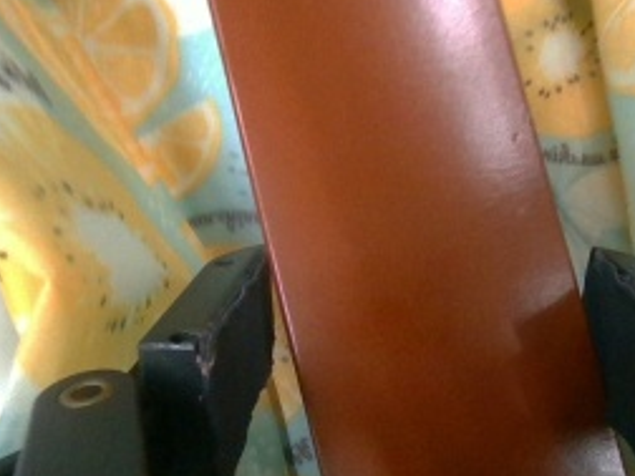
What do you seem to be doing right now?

Grasping or releasing a flat-sided object

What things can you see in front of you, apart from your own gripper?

A glossy reddish-brown slab, fruit-print fabric

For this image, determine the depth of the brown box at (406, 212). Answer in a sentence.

I'd estimate 8 centimeters.

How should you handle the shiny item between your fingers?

Grip its sides evenly; avoid scratching it

